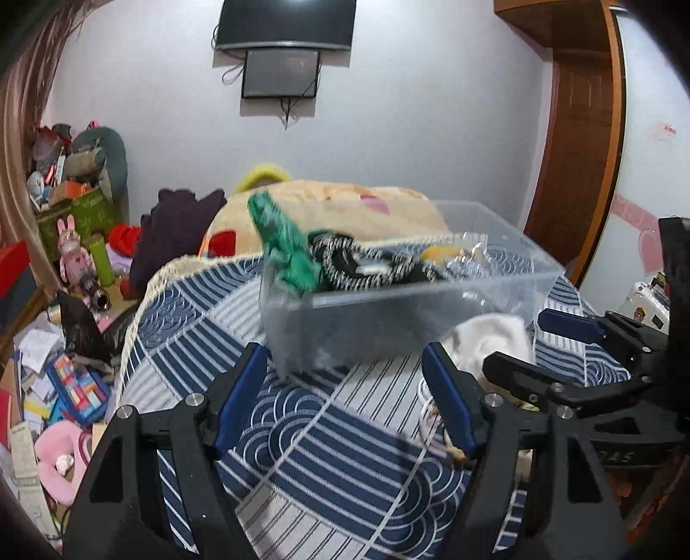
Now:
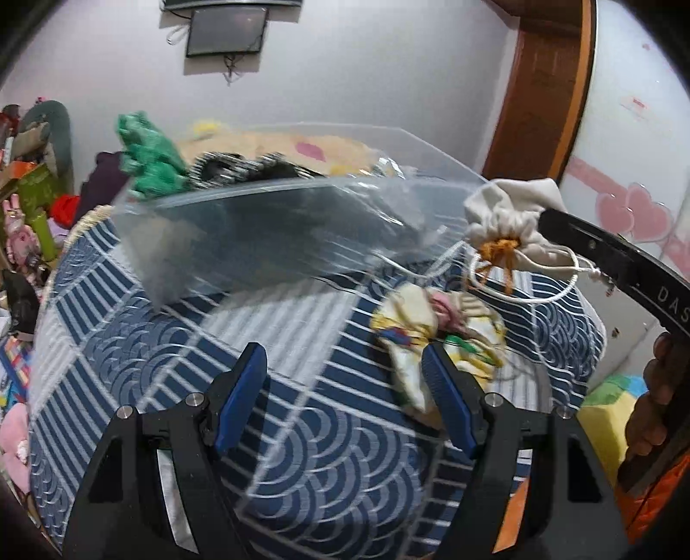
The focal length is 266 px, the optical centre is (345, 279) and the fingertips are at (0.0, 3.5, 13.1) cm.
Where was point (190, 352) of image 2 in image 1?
[321, 417]
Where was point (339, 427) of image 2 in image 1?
[451, 473]
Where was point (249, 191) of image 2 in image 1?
[393, 295]
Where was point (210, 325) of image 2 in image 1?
[337, 394]
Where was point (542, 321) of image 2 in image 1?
[591, 378]
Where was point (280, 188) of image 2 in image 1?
[417, 293]
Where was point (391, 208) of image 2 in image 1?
[491, 299]
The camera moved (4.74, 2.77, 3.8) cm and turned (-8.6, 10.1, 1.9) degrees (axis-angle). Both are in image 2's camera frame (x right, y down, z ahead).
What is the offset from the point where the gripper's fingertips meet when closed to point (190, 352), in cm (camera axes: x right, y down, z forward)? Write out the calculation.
Same point in image 1: (321, 417)
Lens distortion: too large to triangulate
Depth: about 12.9 cm
Right of the camera: about -8.9 cm
Down from the camera: about 4.2 cm
Offset = (right, down, depth) - fingertips = (-8.9, 4.2, 12.9) - (0.0, 3.5, 13.1) = (-8.9, 0.7, -0.2) cm
If I closed now, would that point be between the fingertips? no
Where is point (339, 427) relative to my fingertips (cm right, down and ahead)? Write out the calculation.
Same point in image 1: (451, 473)
Lens distortion: too large to triangulate
Depth: about 11.3 cm
Right of the camera: about -0.3 cm
Down from the camera: about 7.1 cm
Offset = (right, down, depth) - fingertips = (-0.3, 7.1, 11.3) - (0.0, 3.5, 13.1) = (-0.3, 3.6, -1.8) cm
If I closed now, would that point be between the fingertips? no
